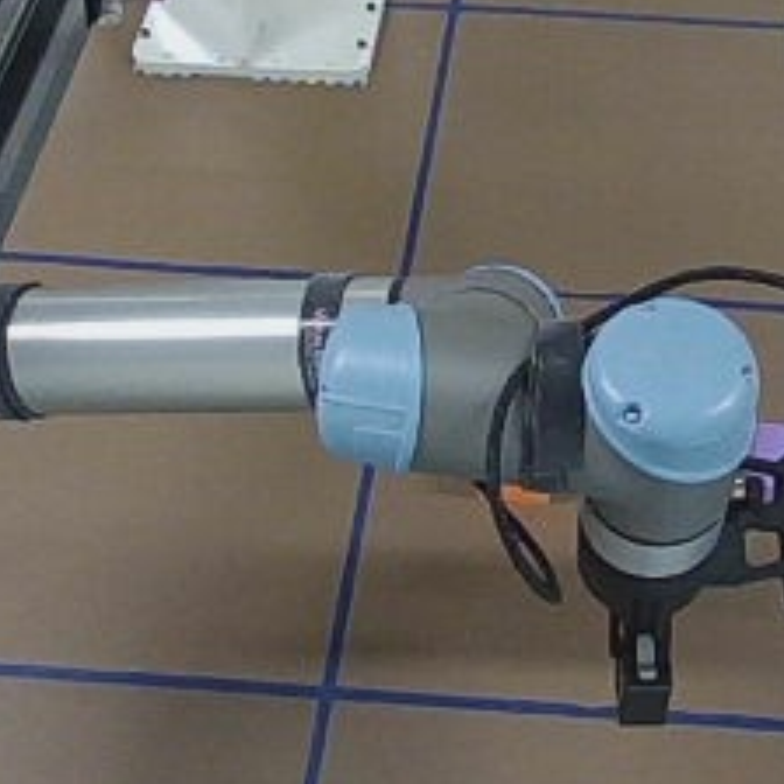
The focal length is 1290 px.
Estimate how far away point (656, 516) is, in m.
0.588
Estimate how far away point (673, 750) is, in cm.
99.4
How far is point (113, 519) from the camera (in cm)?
110.9
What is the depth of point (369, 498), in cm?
111.8
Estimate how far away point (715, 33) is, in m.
1.455
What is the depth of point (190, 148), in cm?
135.3
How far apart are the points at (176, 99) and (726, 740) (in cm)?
88.0
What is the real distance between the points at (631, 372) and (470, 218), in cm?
77.5
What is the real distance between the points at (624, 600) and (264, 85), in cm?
90.5
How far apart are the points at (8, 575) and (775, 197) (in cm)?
79.3
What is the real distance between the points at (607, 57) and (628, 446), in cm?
96.5
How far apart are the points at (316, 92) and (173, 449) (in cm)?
44.6
